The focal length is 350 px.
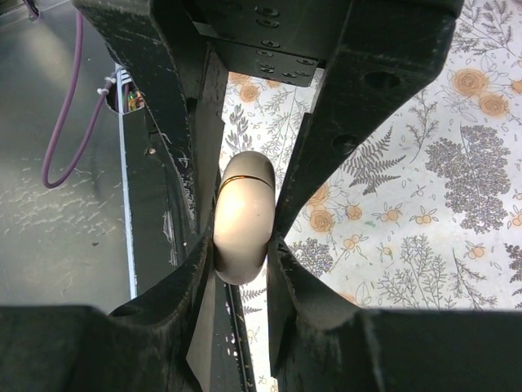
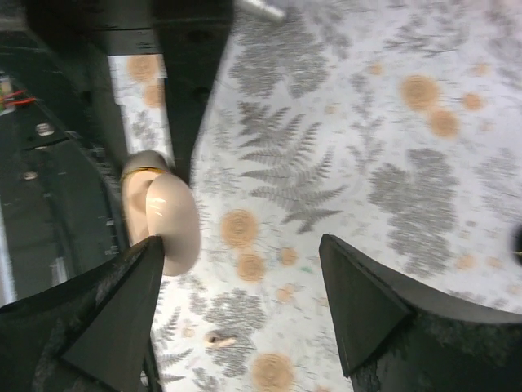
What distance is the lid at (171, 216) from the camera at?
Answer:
14.7 cm
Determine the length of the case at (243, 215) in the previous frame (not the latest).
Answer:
5.6 cm
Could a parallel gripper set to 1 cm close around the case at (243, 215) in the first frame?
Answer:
nope
